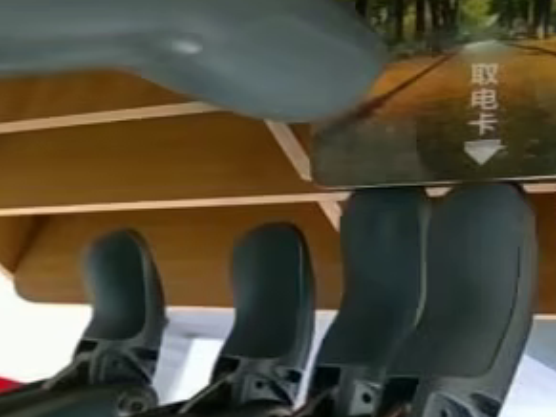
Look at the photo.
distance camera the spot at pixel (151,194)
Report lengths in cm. In this image, the depth of the spot at pixel (151,194) is roughly 20.2 cm.
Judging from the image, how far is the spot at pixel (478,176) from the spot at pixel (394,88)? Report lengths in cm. Between the spot at pixel (478,176) and the spot at pixel (394,88), the distance is 2.2 cm.
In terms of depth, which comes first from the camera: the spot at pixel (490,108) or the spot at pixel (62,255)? Weighing the spot at pixel (490,108) against the spot at pixel (62,255) for camera distance, the nearer is the spot at pixel (490,108).
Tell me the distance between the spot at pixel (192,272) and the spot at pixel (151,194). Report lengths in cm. Measured in 3D, the distance from the spot at pixel (192,272) to the spot at pixel (151,194) is 4.5 cm.
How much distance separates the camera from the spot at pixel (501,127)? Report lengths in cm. The distance from the camera to the spot at pixel (501,127) is 14.3 cm.
